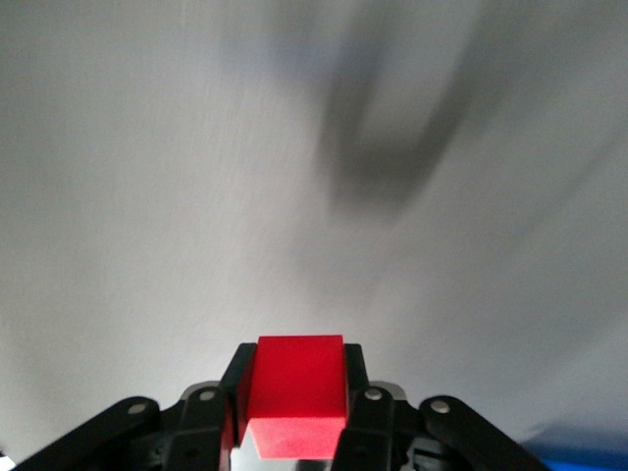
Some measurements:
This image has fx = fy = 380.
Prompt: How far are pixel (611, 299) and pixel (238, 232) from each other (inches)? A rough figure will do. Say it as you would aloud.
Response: Nine inches.

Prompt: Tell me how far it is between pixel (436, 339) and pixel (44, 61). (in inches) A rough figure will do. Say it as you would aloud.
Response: Ten inches.

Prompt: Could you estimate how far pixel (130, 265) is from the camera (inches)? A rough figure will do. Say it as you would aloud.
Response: Nine inches.

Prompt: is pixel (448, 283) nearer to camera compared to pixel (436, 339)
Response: Yes.

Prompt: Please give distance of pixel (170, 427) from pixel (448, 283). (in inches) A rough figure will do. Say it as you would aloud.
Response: Seven inches.

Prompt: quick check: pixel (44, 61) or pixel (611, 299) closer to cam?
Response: Pixel (44, 61).

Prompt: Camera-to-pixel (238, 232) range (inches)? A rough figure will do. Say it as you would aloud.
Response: Eight inches.

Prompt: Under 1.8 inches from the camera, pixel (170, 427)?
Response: No.

